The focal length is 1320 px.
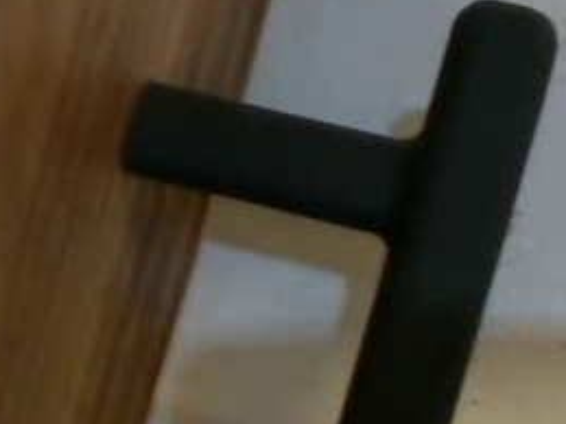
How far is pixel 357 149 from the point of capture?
19.0 centimetres

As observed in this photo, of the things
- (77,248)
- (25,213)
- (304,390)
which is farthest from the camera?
(304,390)

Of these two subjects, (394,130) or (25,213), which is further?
(394,130)

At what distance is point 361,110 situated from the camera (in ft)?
0.856

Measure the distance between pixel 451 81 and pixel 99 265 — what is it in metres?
0.059

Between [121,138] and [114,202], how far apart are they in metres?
0.011

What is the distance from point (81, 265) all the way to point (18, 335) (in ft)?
0.070

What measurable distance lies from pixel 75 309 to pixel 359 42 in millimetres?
96

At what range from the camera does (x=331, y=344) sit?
10.03 inches

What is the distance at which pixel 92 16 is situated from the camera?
170 mm

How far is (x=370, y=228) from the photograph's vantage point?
191 millimetres

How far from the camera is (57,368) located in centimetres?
19.3

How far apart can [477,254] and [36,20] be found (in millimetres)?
70

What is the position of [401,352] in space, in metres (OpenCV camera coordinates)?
(0.016, 0.020, 0.183)

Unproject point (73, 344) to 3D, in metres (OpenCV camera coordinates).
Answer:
(-0.031, 0.020, 0.197)

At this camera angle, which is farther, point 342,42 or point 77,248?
point 342,42

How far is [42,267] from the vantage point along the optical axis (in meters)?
0.175

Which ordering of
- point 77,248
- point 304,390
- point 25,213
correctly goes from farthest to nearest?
point 304,390
point 77,248
point 25,213

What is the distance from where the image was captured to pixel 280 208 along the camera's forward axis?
194mm

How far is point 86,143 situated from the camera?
180 millimetres

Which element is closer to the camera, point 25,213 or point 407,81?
point 25,213

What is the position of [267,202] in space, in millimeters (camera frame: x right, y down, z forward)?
(-2, -1, 194)

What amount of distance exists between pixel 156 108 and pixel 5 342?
0.150 ft
